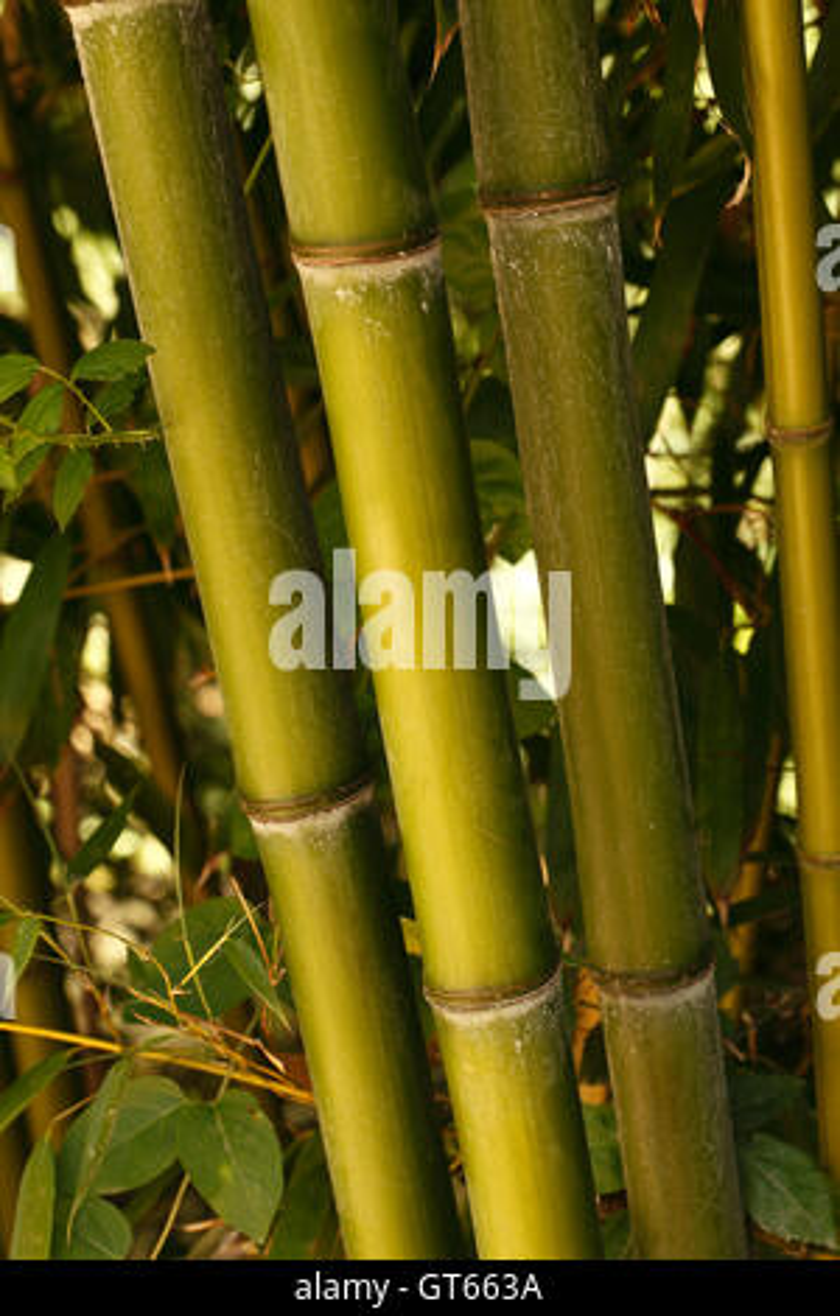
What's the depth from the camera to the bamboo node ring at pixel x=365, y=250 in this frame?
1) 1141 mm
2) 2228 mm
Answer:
1
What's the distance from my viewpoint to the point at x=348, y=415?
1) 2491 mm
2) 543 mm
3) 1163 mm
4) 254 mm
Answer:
3
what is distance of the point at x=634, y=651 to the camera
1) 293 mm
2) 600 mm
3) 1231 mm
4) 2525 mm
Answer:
3
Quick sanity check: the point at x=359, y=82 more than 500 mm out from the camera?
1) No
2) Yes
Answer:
2
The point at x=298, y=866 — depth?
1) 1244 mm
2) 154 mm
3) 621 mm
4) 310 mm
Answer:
1
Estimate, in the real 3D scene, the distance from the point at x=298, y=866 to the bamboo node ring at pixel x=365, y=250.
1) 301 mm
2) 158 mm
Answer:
1
